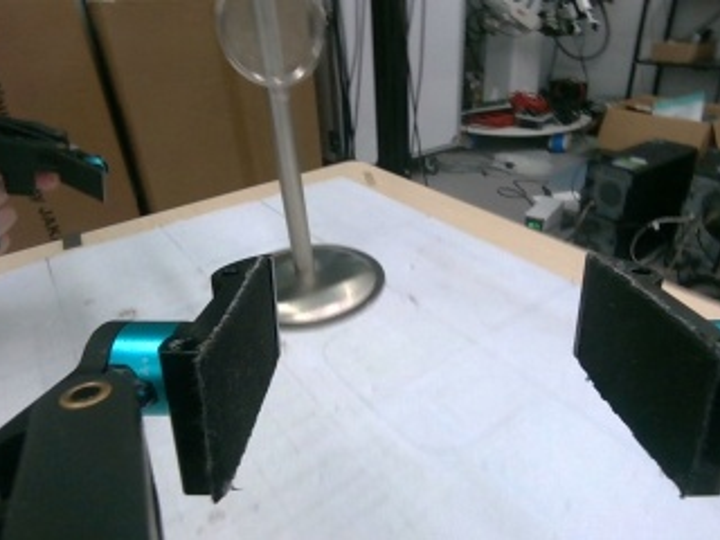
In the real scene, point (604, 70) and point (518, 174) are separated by 1.36m, point to point.
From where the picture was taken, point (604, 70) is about 3.26m away.
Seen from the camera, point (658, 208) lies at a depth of 1.64m.
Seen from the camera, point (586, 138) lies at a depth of 3.05m.
